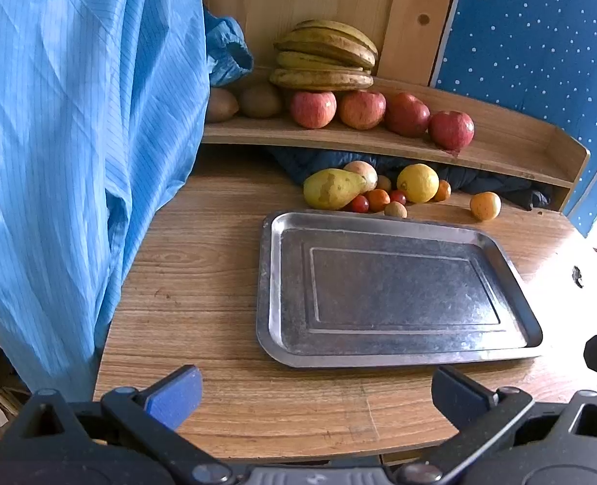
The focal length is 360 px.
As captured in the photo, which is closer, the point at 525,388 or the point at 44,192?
the point at 44,192

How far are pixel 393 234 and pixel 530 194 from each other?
0.986ft

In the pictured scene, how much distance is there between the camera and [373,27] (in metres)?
0.460

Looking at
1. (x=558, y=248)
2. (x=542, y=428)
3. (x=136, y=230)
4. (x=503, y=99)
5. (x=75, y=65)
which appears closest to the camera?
(x=542, y=428)

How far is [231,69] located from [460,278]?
1.310ft

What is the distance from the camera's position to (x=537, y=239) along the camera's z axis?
457mm

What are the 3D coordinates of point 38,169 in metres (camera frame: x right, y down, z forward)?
(-0.199, -0.060, 0.214)

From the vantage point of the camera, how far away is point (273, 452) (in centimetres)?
22.0

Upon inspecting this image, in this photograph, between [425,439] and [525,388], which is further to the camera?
[525,388]

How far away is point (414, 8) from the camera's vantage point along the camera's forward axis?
43.1 cm

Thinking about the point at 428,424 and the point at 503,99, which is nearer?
the point at 428,424

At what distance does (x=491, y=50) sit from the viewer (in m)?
0.453

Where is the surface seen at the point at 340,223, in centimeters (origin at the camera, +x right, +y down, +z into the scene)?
(4.9, -2.2, 41.5)

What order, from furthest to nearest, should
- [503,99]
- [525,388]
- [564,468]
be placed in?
[503,99] → [525,388] → [564,468]

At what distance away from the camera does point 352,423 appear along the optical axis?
24.3cm

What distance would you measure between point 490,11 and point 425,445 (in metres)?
0.590

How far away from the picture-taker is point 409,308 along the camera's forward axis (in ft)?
1.100

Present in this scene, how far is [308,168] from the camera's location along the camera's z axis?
472 mm

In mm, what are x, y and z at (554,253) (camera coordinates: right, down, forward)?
(386, 9, 435)

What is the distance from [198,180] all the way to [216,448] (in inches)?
13.95

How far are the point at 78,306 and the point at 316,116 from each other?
361 millimetres

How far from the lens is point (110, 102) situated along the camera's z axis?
0.251m

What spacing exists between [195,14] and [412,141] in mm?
357
